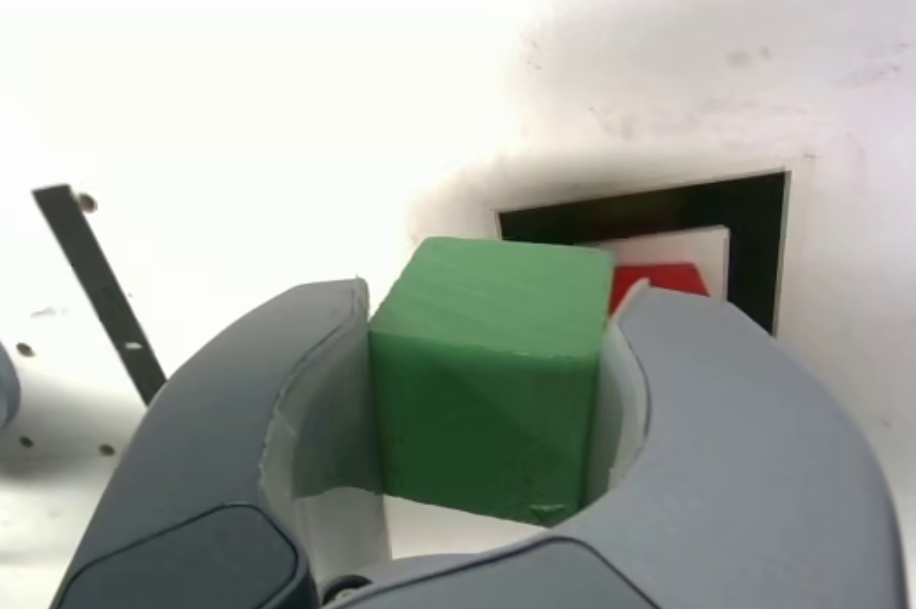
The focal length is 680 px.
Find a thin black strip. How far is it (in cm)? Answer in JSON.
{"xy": [58, 206], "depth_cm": 28.9}
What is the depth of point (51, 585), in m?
0.468
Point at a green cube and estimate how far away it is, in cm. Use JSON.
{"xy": [488, 327], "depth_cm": 11.2}
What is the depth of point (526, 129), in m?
0.234
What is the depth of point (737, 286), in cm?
25.1
